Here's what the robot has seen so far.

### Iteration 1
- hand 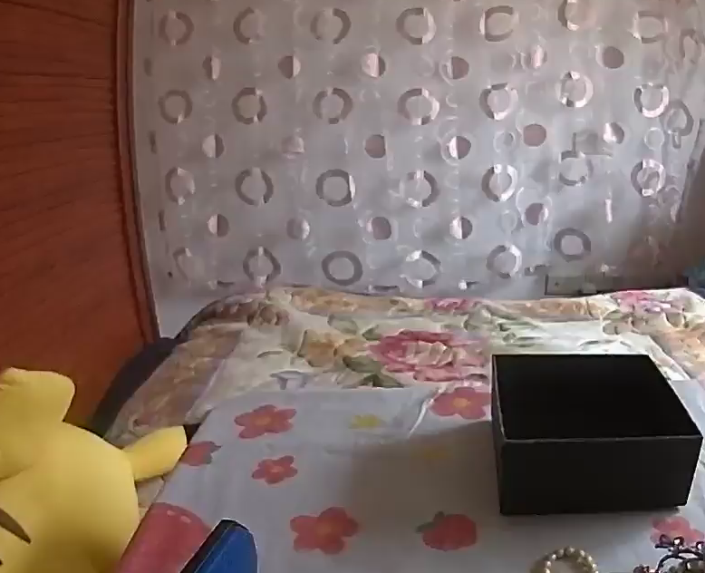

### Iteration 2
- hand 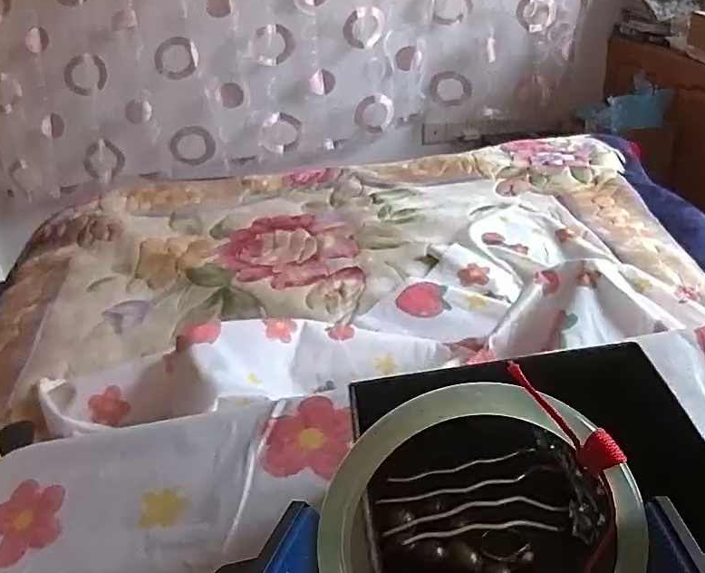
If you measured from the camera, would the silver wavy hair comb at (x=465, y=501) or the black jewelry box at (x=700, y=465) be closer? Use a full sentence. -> Between the black jewelry box at (x=700, y=465) and the silver wavy hair comb at (x=465, y=501), the nearer to the camera turns out to be the black jewelry box.
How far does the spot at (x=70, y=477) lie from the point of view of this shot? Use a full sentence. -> Looking through the camera, the spot at (x=70, y=477) is about 27 cm away.
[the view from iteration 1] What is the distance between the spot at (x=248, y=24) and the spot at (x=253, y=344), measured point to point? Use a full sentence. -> The real-world distance between the spot at (x=248, y=24) and the spot at (x=253, y=344) is approximately 139 cm.
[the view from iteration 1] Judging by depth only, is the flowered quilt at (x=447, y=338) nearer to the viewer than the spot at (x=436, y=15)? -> yes
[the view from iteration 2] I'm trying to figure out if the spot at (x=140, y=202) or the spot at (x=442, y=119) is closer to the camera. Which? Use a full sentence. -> Measured from the camera, the closer of the spot at (x=140, y=202) and the spot at (x=442, y=119) is the spot at (x=140, y=202).
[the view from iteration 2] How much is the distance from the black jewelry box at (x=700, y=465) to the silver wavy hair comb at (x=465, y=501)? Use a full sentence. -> Going straight from the black jewelry box at (x=700, y=465) to the silver wavy hair comb at (x=465, y=501) covers 10 cm.
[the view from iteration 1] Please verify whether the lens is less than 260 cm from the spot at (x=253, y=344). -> yes
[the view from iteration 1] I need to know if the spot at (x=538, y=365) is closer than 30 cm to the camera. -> no
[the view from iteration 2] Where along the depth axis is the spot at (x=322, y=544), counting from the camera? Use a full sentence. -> Seen from the camera, the spot at (x=322, y=544) lies at a depth of 11 cm.
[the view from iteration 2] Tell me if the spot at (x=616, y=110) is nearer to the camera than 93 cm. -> no
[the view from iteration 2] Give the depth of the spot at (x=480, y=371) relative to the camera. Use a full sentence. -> Measured from the camera, the spot at (x=480, y=371) is 22 cm away.
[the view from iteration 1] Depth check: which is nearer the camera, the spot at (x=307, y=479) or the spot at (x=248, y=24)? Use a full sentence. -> Measured from the camera, the closer of the spot at (x=307, y=479) and the spot at (x=248, y=24) is the spot at (x=307, y=479).
